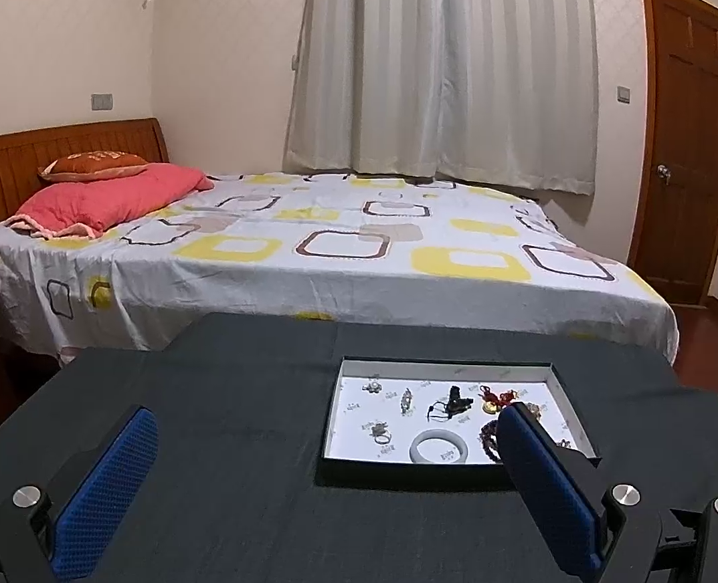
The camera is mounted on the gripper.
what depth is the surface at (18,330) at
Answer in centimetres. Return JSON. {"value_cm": 94.5}
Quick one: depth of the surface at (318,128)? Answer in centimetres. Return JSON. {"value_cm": 201.1}
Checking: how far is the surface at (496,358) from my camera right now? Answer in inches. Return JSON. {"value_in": 26.9}
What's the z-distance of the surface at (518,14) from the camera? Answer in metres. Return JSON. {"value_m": 1.647}
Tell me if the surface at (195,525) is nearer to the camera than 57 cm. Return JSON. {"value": true}
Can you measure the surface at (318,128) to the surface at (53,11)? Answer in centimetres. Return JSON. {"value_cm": 150.2}
